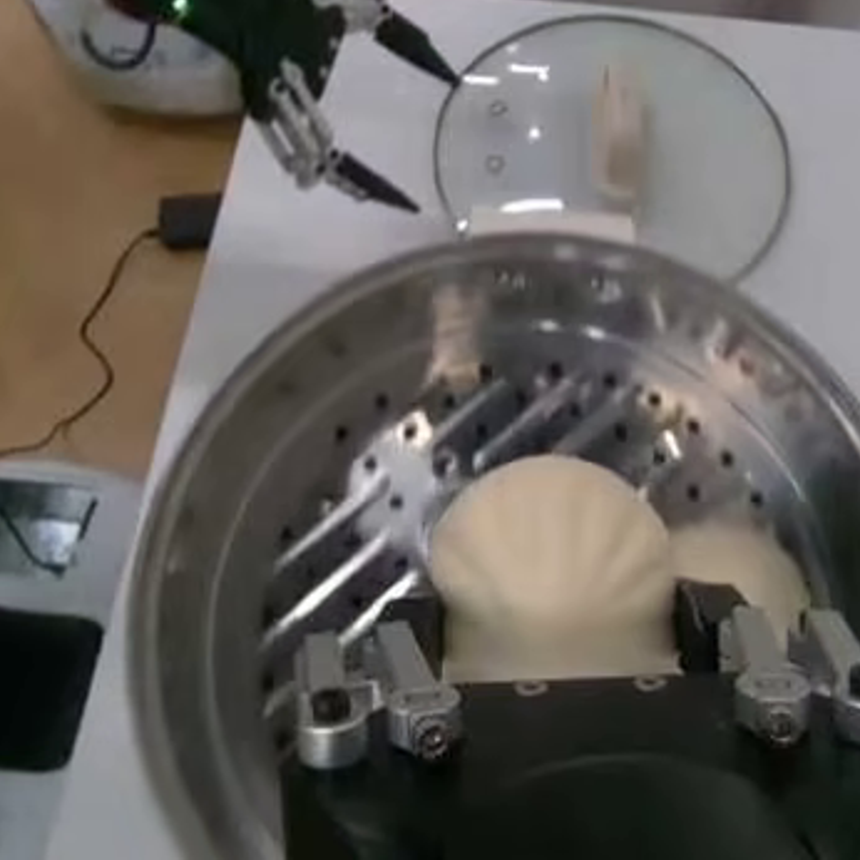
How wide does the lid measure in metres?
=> 0.273 meters
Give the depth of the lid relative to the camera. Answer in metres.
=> 0.630 meters
